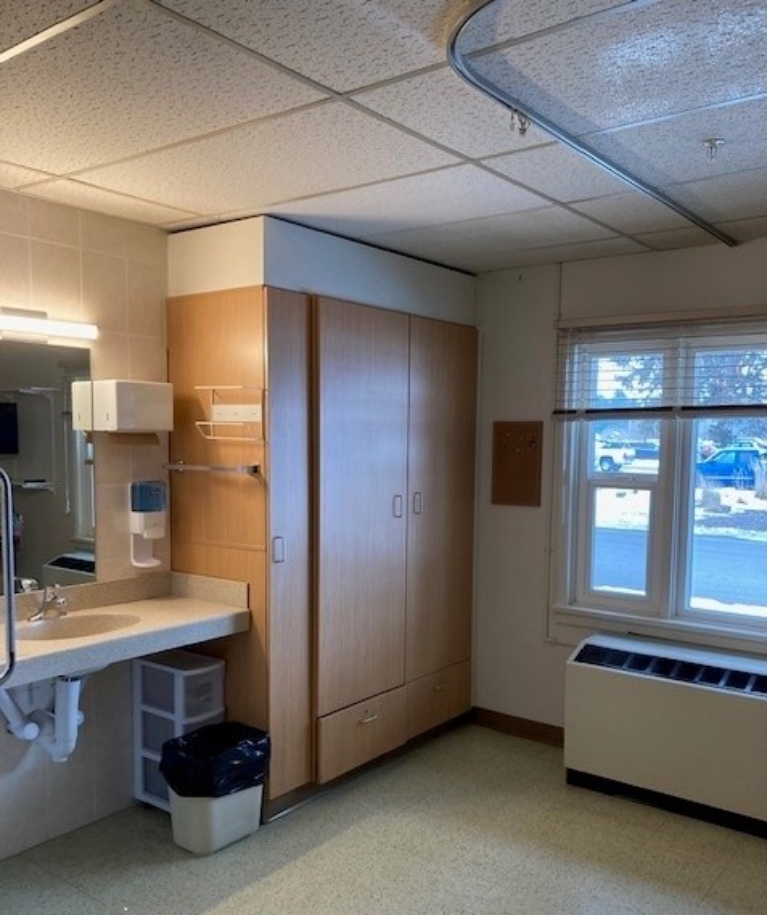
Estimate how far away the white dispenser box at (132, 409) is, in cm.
305.3
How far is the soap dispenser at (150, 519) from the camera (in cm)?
325.0
